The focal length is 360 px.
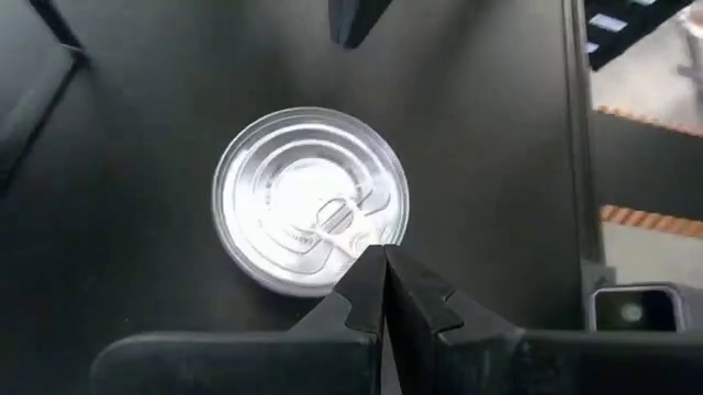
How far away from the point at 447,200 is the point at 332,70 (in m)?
0.105

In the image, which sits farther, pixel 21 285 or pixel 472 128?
pixel 472 128

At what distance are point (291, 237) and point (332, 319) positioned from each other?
8.0 centimetres

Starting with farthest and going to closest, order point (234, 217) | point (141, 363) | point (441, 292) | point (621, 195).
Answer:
point (621, 195) > point (234, 217) > point (441, 292) > point (141, 363)

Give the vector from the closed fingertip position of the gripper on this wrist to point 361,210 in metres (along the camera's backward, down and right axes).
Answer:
(-0.037, -0.015, -0.007)

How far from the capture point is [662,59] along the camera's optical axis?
5.527 feet

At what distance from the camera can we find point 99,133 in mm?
176

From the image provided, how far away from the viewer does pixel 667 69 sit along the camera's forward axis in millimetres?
1668

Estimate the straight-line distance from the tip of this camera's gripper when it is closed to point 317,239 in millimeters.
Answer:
39

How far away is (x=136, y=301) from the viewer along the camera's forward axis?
15.7 centimetres

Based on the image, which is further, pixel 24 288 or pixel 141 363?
pixel 24 288

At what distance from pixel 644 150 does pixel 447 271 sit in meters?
1.691

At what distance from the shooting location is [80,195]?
0.544ft

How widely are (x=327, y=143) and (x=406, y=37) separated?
0.427ft

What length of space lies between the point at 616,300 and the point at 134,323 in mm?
234

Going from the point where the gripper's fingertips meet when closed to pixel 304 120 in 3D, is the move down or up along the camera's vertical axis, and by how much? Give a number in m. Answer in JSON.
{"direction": "up", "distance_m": 0.054}

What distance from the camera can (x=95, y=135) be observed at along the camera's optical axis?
0.176 m

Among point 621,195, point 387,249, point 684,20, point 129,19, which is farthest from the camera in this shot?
point 684,20

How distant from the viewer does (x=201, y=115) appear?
191 mm

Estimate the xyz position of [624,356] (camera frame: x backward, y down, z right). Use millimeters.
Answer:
(-34, 15, 26)

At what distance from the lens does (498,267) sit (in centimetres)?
20.0

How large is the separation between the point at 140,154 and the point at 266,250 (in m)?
0.096

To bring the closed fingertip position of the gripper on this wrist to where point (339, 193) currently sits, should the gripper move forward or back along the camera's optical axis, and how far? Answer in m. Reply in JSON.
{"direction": "forward", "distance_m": 0.037}

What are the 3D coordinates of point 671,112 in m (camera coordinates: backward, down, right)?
(-1.575, -0.396, 1.422)

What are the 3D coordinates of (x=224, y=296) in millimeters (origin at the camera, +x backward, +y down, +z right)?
(-166, 45, -60)

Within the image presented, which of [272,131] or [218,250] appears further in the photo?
[218,250]

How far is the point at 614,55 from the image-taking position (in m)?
0.504
